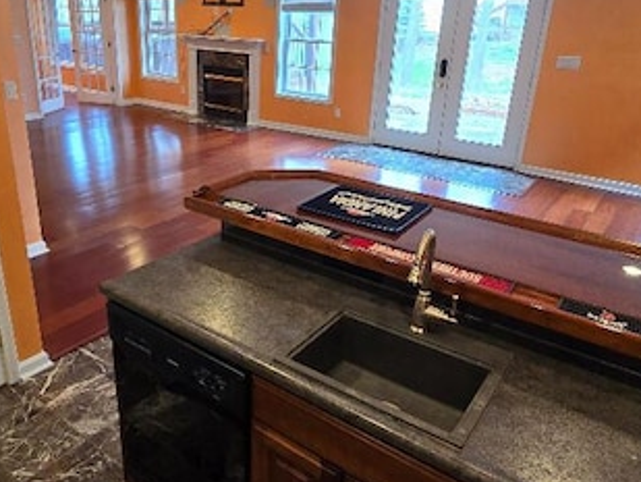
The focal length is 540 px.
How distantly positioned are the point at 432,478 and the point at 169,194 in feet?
14.7

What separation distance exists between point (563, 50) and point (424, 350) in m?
5.56

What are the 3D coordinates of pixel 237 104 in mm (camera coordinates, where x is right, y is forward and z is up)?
(-1390, 8419, 2190)

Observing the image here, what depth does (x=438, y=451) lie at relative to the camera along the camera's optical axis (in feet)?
3.88

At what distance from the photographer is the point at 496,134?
22.2ft

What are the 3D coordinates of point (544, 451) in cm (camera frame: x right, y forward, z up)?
(46, 121, -44)

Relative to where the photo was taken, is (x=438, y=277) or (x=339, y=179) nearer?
(x=438, y=277)

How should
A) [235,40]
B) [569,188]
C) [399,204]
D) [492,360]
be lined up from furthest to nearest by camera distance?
1. [235,40]
2. [569,188]
3. [399,204]
4. [492,360]

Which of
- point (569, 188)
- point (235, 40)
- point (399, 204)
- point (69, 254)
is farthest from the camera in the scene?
point (235, 40)

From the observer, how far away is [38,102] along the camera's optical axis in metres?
7.86

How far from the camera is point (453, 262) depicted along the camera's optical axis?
66.5 inches

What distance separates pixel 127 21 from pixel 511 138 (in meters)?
6.68

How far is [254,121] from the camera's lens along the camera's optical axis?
331 inches

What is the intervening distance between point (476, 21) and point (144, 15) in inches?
221

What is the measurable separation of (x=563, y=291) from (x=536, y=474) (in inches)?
22.8

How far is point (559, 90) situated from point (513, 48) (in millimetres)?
703

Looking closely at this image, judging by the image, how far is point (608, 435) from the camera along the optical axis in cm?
128

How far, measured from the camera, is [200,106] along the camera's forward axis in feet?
28.9

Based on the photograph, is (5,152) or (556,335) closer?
(556,335)

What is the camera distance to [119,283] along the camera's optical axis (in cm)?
170

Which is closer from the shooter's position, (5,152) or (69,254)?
(5,152)

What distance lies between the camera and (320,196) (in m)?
2.14

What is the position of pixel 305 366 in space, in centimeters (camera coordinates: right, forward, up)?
(-5, 145, -33)
